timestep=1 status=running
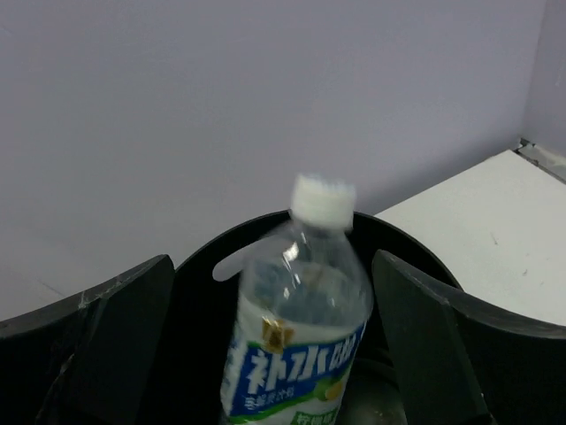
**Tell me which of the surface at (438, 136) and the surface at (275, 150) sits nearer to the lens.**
surface at (275, 150)

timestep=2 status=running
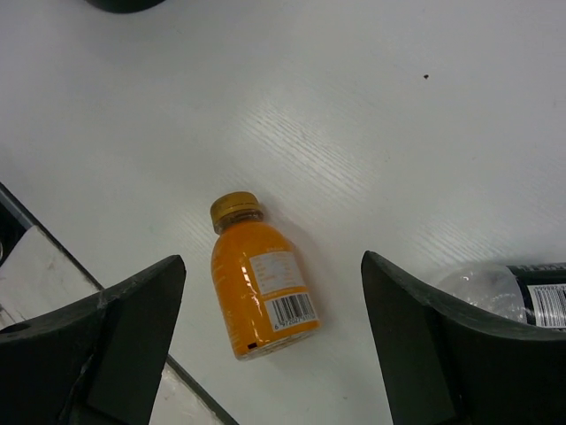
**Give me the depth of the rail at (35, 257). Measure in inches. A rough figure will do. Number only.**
14

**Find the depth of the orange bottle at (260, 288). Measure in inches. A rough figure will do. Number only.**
9

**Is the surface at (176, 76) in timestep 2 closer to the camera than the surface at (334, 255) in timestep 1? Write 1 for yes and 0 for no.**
0

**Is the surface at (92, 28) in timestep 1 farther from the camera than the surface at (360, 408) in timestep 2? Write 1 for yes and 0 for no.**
1

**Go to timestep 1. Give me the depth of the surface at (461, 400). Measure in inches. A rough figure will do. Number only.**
3

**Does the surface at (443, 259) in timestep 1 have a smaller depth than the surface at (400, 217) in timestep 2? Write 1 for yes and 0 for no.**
0

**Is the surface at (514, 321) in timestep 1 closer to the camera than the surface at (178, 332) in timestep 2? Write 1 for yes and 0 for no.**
1

